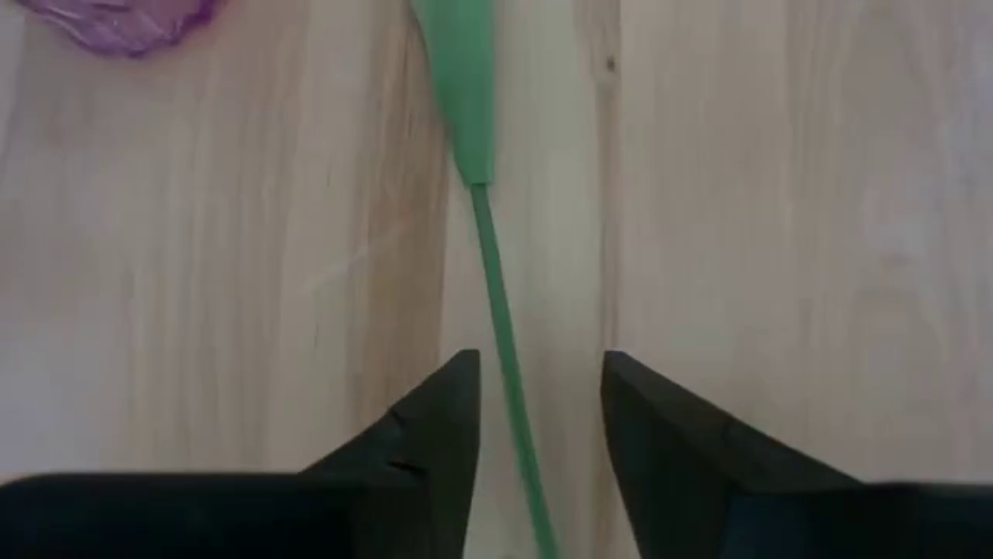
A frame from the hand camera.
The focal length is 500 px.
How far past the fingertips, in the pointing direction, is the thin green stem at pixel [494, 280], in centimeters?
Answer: approximately 2.9 cm
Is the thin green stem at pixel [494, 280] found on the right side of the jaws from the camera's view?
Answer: no
